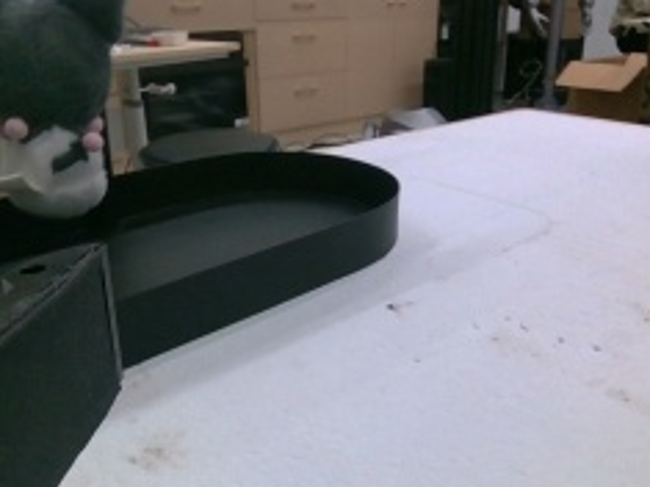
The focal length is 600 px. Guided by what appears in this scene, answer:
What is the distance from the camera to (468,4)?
4.812ft

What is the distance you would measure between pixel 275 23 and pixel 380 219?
278.9 cm

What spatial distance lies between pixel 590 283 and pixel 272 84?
111.79 inches

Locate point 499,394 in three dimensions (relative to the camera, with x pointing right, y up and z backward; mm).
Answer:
(63, -54, -214)

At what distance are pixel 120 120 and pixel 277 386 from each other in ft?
6.207

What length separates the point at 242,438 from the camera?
195 millimetres

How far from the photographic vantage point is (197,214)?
0.388 m

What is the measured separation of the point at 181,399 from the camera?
21.4cm

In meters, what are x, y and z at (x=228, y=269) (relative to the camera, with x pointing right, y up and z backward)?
(-0.040, -0.011, -0.251)

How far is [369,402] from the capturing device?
0.692ft

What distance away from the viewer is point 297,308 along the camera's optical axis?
10.81 inches

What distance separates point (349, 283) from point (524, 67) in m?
3.781

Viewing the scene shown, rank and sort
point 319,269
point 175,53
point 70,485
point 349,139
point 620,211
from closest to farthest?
point 70,485 → point 319,269 → point 620,211 → point 175,53 → point 349,139

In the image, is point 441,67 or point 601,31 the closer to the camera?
point 441,67

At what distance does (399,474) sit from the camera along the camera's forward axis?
18.0 centimetres

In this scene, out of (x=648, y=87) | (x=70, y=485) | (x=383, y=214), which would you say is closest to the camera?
(x=70, y=485)

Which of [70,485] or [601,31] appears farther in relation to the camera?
[601,31]

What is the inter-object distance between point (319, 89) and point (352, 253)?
9.789 ft

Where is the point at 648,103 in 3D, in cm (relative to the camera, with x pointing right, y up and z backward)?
(123.3, 53.3, -222.9)

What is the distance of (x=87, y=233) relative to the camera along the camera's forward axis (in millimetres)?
353

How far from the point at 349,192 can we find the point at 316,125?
2.893 m

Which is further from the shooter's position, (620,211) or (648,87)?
(648,87)

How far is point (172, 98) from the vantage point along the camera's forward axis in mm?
2778
